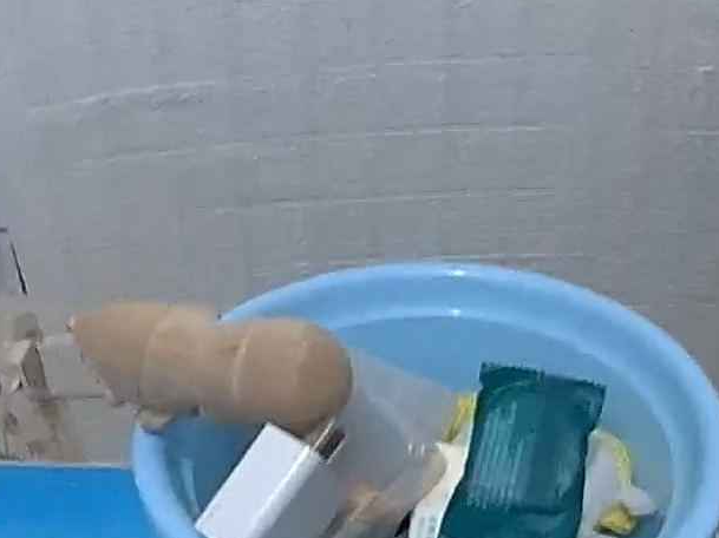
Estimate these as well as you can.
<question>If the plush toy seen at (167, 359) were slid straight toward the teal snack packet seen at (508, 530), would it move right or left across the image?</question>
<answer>right</answer>
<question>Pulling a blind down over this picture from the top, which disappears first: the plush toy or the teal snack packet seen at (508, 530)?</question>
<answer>the plush toy</answer>
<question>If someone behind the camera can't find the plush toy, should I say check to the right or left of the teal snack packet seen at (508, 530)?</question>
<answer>left</answer>
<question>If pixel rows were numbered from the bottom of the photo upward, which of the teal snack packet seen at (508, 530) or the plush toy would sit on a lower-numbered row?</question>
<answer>the teal snack packet</answer>
